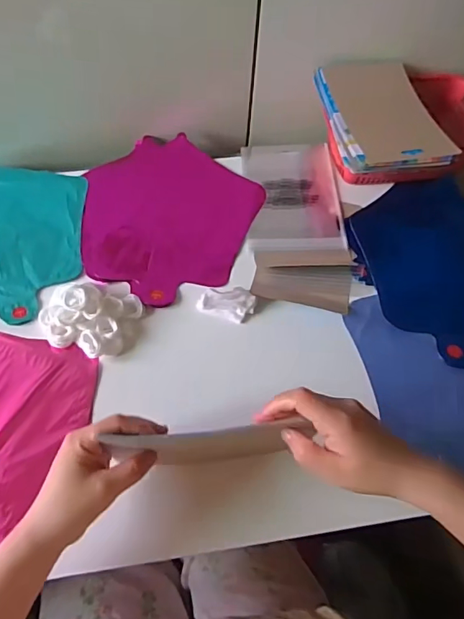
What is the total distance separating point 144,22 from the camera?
1.991ft

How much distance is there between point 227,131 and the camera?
27.80 inches

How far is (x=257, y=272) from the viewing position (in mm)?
567

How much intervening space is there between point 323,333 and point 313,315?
24mm

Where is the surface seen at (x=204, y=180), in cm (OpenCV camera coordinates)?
(-3.8, -17.7, 62.5)

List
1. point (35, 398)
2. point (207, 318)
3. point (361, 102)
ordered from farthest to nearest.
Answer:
point (361, 102), point (207, 318), point (35, 398)

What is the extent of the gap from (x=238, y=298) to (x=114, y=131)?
34.4 centimetres

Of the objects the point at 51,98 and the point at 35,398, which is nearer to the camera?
the point at 35,398

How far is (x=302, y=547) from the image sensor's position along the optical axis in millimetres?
1136

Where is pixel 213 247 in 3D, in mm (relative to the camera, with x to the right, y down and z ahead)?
(-23, -79, 577)

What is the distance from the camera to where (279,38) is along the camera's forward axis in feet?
2.08

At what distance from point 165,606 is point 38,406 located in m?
0.31

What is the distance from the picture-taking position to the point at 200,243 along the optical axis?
57.9cm

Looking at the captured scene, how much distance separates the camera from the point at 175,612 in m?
0.59

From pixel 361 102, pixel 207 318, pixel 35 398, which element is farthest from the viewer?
pixel 361 102

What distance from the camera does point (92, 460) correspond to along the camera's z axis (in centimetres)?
36.4

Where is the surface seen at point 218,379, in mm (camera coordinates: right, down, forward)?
(-15, 77, 523)

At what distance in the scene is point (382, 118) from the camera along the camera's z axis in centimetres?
59.2

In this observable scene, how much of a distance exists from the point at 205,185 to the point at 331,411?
0.38m

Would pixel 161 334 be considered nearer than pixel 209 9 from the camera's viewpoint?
Yes

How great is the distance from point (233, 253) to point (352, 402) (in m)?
0.27

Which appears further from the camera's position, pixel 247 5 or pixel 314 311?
pixel 247 5

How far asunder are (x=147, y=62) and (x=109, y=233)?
0.26 meters
